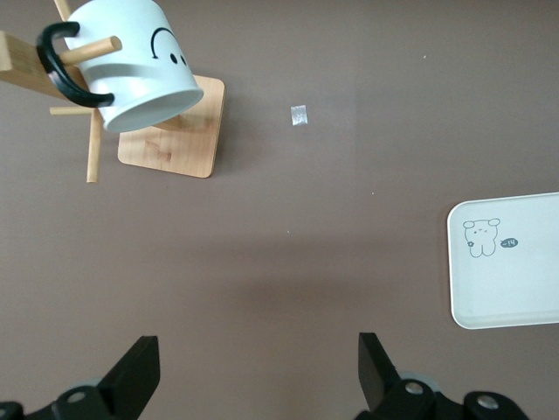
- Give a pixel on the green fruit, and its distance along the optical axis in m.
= green fruit not visible
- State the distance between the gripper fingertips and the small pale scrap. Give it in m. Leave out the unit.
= 0.44
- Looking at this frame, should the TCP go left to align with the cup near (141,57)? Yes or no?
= yes
